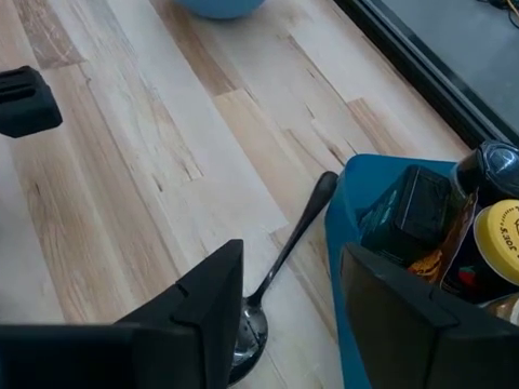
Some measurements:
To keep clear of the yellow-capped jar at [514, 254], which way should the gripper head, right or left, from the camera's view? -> left
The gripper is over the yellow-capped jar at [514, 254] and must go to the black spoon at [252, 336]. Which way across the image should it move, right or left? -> left
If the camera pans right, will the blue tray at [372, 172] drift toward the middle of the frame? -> yes
